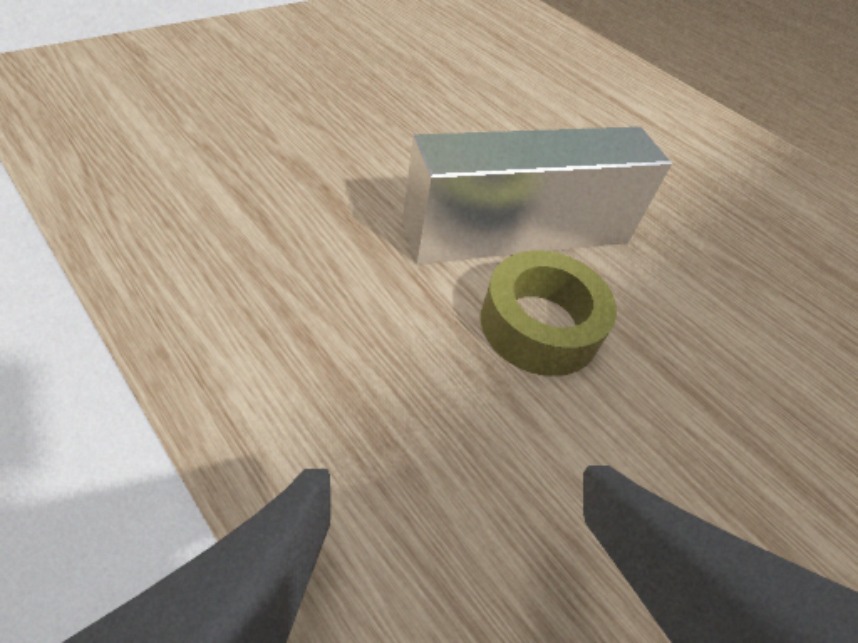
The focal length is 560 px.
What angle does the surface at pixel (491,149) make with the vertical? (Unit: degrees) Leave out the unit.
90
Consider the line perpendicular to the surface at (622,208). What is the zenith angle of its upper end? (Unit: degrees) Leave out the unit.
90
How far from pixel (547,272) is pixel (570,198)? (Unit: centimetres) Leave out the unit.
3
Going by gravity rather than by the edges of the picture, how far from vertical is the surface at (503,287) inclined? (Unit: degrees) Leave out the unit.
90
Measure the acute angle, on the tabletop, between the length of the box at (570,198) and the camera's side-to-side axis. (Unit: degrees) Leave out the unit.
15
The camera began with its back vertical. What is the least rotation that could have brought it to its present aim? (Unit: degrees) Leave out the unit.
50
